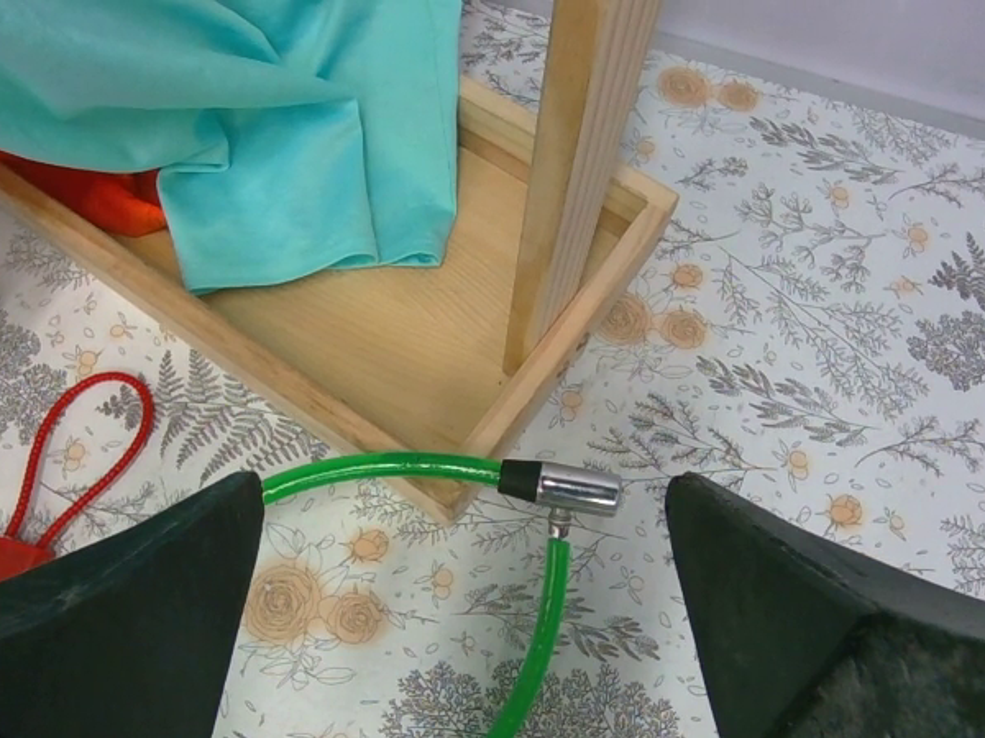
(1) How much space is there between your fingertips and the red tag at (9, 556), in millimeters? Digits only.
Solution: 335
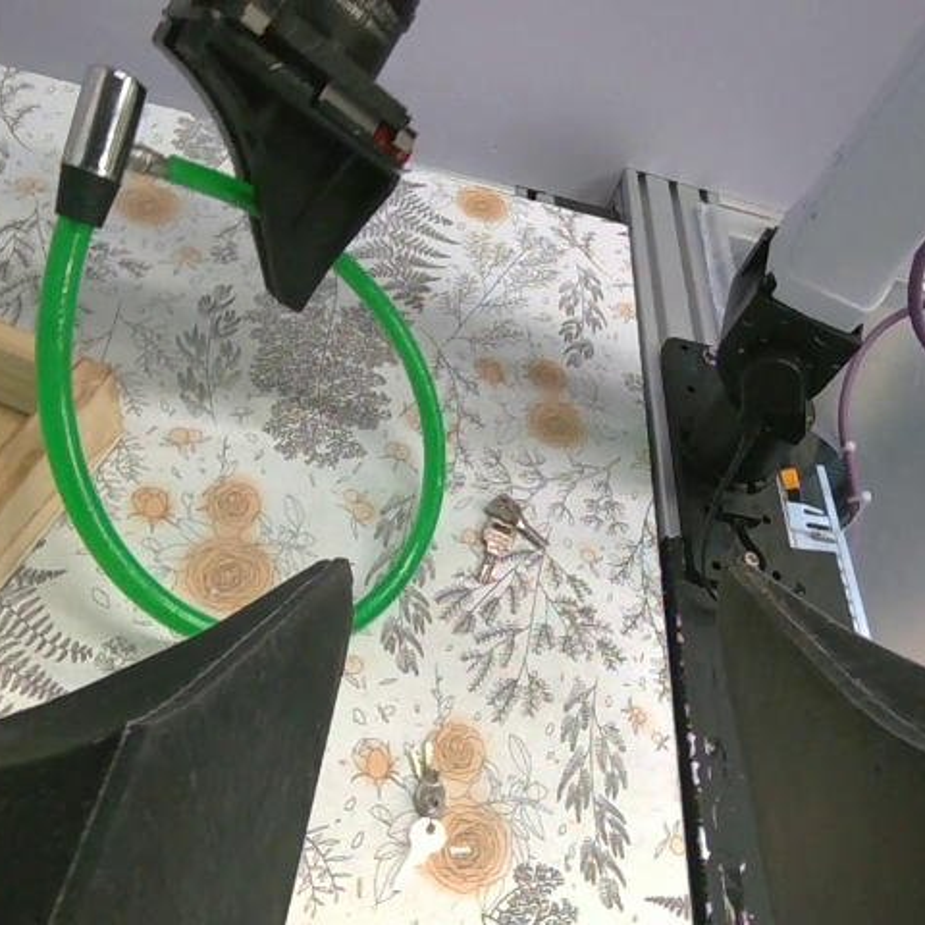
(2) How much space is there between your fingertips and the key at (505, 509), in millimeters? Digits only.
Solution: 331
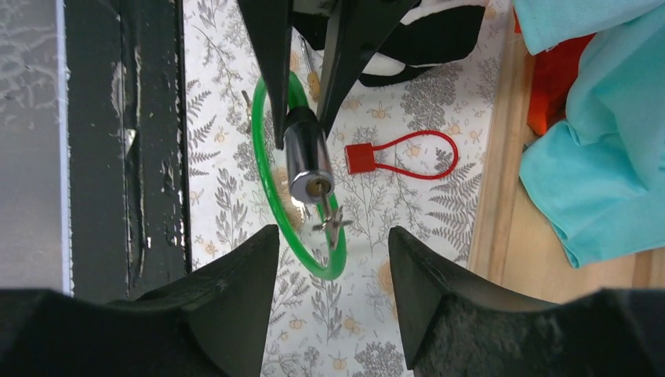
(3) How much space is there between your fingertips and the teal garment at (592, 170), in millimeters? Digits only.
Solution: 401
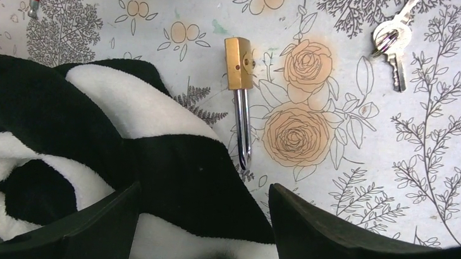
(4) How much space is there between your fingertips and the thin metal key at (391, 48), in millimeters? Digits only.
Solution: 120
